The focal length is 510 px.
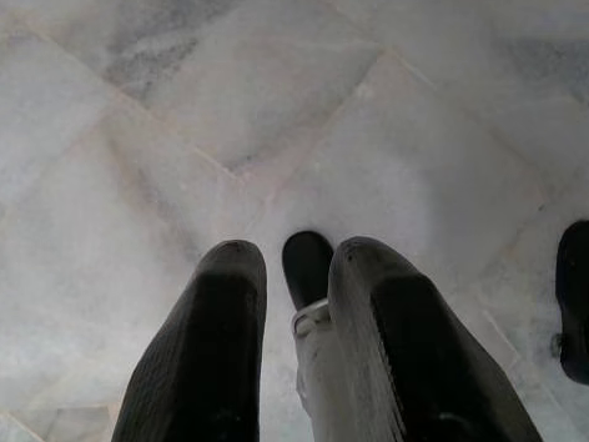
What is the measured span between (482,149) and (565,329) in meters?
0.248

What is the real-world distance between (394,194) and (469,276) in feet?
0.465

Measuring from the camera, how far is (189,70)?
0.683 metres

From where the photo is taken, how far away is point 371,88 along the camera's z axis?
67.1 centimetres

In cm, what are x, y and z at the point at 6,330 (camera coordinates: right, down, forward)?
(-41.3, 15.7, 70.0)

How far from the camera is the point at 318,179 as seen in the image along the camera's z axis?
0.675 m

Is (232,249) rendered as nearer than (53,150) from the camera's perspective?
Yes

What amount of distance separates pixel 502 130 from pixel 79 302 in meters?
0.612

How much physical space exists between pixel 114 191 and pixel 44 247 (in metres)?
0.131

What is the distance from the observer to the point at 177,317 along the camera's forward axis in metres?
0.073

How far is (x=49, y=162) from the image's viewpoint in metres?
0.695

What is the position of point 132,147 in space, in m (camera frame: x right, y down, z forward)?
(-0.223, -0.101, 0.687)

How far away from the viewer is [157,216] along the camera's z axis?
686 millimetres

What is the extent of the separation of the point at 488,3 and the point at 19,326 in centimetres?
77.3

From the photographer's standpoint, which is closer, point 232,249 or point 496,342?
point 232,249

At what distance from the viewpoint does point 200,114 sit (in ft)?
2.238

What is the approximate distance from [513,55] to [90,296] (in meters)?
0.647

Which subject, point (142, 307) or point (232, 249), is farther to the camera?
point (142, 307)

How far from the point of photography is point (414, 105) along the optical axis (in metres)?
0.669

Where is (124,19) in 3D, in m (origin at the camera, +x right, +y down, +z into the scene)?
(-0.236, -0.279, 0.687)

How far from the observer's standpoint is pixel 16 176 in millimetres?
698
